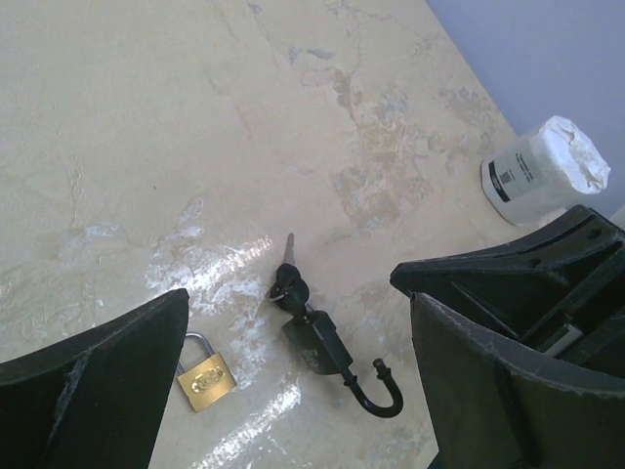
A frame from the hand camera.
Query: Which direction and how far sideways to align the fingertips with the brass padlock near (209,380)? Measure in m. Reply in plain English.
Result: With respect to the gripper tips, the lateral displacement of the brass padlock near (209,380) is 0.076 m left.
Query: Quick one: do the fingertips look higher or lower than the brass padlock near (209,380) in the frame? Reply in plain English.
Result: In the frame, the fingertips appear higher than the brass padlock near (209,380).
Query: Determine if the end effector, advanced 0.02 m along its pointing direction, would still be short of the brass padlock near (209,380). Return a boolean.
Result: True
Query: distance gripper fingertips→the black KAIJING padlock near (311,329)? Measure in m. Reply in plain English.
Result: The black KAIJING padlock near (311,329) sits 0.168 m from the gripper's fingertips.
